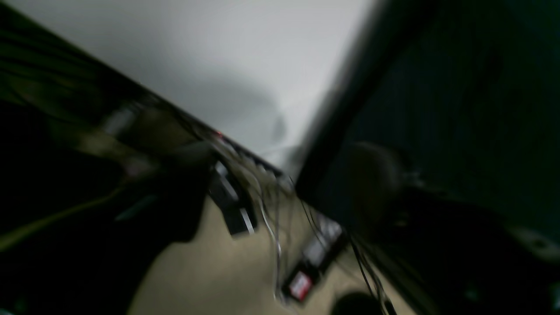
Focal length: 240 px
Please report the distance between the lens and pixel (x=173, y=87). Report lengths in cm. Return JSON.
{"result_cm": 14.6}
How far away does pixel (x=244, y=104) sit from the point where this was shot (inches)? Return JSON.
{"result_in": 6.0}
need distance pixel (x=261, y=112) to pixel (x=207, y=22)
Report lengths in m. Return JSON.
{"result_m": 0.062}
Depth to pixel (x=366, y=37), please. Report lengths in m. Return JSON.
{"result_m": 0.154}
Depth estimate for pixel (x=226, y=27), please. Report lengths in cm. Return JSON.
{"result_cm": 14.4}
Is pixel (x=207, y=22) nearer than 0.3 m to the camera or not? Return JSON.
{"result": true}
